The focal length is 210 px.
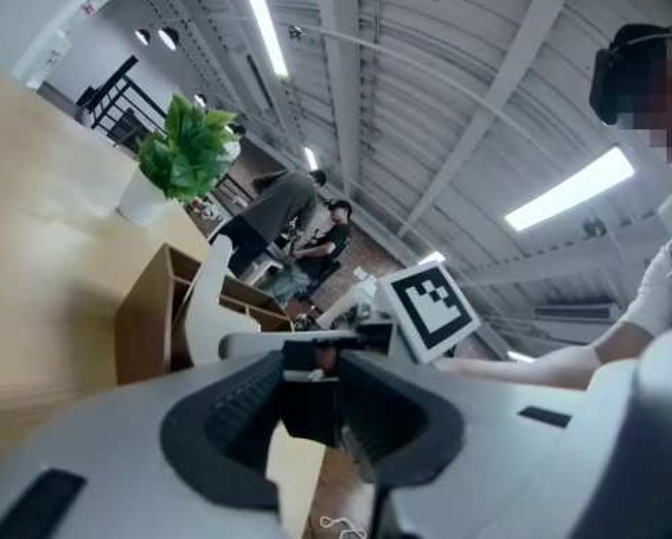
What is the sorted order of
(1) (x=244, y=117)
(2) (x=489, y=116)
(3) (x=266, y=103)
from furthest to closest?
(1) (x=244, y=117), (3) (x=266, y=103), (2) (x=489, y=116)

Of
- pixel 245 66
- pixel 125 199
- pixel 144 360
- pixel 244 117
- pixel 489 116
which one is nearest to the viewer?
pixel 144 360

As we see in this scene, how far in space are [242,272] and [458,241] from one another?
140.58 inches

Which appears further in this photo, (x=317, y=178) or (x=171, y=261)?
(x=317, y=178)

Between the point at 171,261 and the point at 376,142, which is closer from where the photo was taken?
the point at 171,261

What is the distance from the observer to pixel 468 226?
2948 mm

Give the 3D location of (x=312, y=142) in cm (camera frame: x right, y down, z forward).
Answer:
(-50.8, -289.2, 427.0)

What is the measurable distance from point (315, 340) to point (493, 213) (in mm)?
3064

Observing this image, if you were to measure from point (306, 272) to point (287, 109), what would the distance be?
3685mm

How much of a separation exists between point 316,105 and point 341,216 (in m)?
2.467

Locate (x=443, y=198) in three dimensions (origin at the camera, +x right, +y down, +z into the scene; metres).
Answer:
(1.607, -1.025, 2.862)

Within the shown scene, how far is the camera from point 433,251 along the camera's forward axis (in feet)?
13.688

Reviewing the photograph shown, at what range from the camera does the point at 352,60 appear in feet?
5.230

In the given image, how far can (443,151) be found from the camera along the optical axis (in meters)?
2.123

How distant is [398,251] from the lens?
465.2 cm

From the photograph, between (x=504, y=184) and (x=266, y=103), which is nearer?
(x=504, y=184)

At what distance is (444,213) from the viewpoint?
10.347 feet

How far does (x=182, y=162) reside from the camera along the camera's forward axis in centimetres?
28.4

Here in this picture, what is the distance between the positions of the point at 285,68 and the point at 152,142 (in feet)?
8.535

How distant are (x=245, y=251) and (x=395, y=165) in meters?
2.745

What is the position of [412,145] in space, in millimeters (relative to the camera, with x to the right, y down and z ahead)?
(1022, -1584, 2395)

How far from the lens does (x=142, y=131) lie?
1.721 meters

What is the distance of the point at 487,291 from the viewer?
147.56 inches
